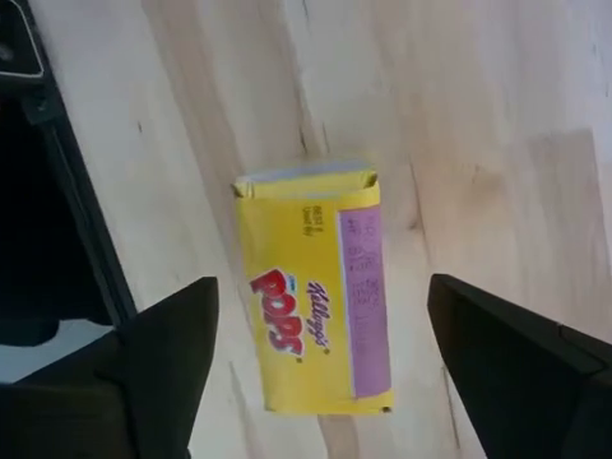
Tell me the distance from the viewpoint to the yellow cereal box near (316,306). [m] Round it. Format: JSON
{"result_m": 0.11}

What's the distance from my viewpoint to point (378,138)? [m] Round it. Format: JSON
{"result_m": 0.22}

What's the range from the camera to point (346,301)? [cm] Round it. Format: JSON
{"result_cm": 11}

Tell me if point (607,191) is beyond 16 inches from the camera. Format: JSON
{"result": false}

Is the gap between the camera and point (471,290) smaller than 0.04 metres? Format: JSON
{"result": false}

